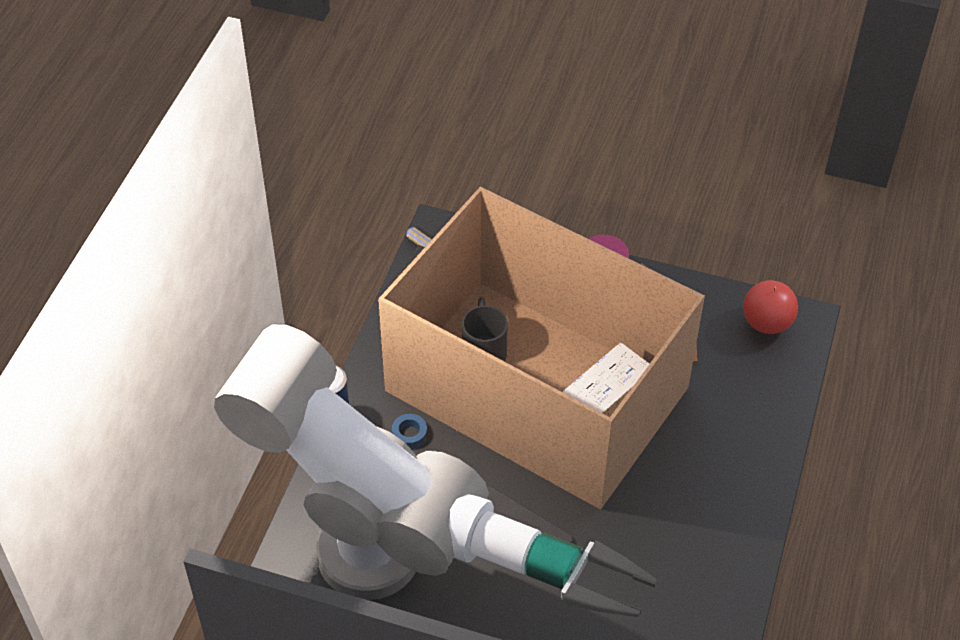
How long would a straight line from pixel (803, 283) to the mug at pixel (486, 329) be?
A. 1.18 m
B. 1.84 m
A
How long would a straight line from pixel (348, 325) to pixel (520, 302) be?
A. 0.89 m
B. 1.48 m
A
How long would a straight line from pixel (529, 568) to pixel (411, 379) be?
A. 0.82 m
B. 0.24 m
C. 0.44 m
C
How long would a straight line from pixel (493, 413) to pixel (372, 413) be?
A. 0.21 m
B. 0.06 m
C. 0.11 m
A
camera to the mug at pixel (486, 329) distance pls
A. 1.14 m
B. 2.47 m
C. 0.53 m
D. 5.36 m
B
